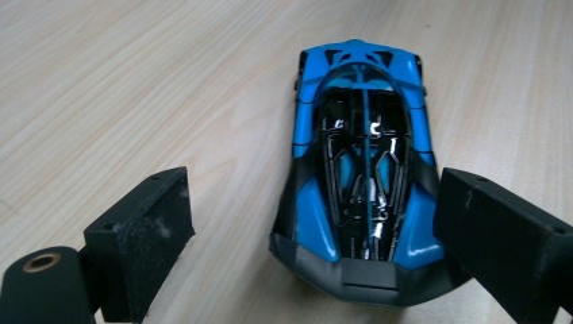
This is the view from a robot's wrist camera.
Q1. If I'm looking through this camera, how far away is the car? Give it in cm. Answer in JSON.
A1. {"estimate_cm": 10.0}

Q2. How wide is the car, so I know how far to open the claw? Give it in cm. Answer in JSON.
A2. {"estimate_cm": 6.0}

